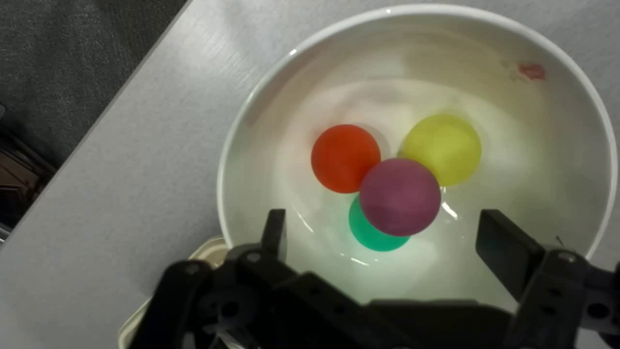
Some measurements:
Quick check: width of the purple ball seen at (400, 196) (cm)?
4.2 centimetres.

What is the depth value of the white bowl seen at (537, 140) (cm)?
17.7 centimetres.

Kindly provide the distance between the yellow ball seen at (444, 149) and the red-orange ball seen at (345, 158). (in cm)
5.4 centimetres.

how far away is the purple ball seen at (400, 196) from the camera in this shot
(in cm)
18.1 centimetres.

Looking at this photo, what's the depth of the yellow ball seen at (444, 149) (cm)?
19.5 centimetres.

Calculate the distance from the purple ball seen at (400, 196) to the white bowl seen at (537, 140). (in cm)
7.3 centimetres.

